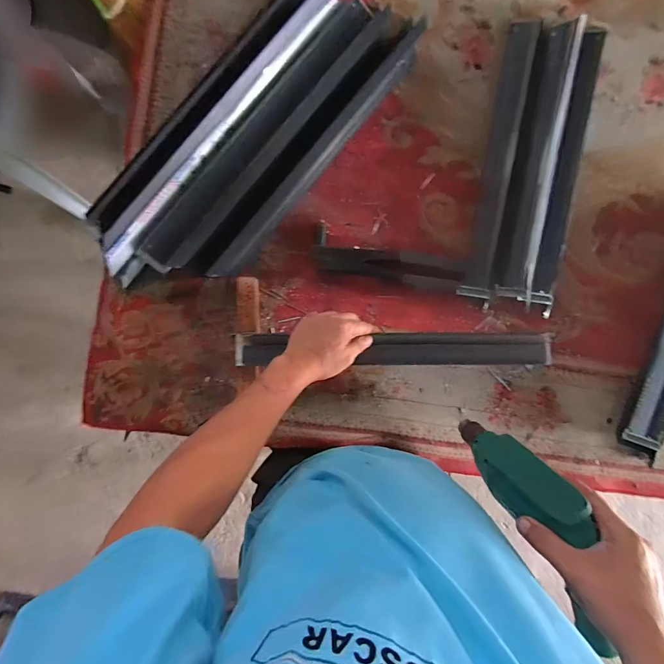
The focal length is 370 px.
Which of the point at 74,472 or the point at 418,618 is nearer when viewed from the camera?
the point at 418,618

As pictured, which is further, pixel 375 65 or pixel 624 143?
pixel 624 143

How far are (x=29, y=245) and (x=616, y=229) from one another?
1977mm

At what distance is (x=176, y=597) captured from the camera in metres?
0.231

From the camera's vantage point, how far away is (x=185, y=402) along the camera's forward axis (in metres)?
0.614

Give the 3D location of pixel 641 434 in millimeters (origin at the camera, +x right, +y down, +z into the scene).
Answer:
(512, 169, 608)

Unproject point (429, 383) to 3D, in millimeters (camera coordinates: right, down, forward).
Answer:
(164, 86, 624)

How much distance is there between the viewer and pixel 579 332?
65.1cm

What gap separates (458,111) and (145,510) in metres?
0.724

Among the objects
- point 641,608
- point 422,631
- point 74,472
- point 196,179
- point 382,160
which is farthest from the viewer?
point 74,472

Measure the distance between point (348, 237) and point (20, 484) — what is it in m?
1.776

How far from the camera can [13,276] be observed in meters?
1.560

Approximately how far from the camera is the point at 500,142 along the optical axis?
2.029 feet

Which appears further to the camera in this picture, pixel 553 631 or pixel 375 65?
pixel 375 65

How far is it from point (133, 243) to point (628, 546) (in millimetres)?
684

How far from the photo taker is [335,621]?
209mm

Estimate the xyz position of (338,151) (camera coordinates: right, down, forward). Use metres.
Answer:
(0.011, -0.300, 0.621)

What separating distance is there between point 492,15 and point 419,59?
0.519 feet

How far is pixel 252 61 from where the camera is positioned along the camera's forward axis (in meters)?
0.556

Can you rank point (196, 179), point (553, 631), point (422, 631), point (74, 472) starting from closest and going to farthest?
point (422, 631), point (553, 631), point (196, 179), point (74, 472)

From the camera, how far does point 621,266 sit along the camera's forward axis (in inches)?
25.50

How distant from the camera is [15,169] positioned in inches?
41.24

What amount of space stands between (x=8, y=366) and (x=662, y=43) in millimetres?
2299
